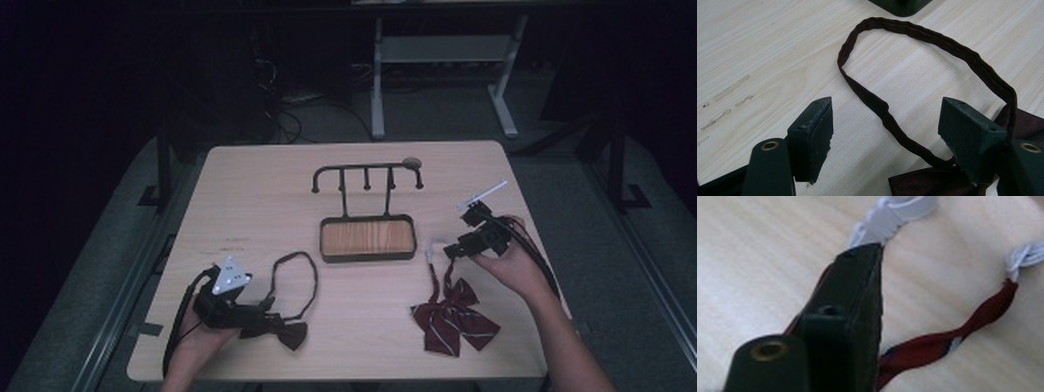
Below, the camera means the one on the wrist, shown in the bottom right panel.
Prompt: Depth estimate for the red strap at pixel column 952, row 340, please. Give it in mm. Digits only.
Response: 147

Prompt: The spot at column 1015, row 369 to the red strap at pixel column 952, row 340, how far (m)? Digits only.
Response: 0.023

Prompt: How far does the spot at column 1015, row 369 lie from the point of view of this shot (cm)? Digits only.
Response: 14.3

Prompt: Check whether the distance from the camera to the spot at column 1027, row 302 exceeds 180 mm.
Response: no

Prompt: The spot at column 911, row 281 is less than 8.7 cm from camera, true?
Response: no

